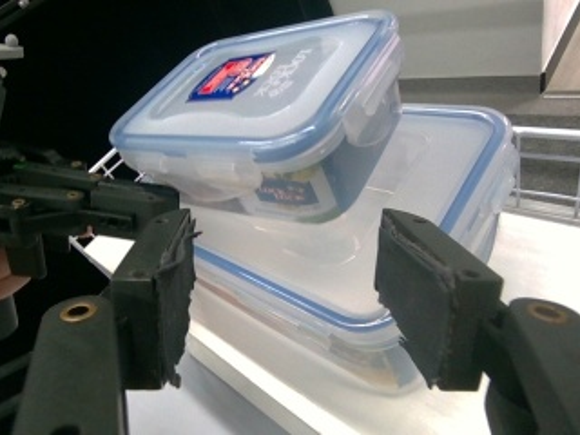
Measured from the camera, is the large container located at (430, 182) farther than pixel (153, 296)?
yep
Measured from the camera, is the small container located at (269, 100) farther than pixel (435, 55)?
nope
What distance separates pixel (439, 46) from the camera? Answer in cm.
I'd estimate 159.0 centimeters.
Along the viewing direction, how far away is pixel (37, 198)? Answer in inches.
Somewhere near 6.6 inches.
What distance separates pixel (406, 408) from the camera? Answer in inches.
It's roughly 6.9 inches from the lens.
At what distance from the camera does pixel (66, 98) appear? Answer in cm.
That's 104.7 centimeters.
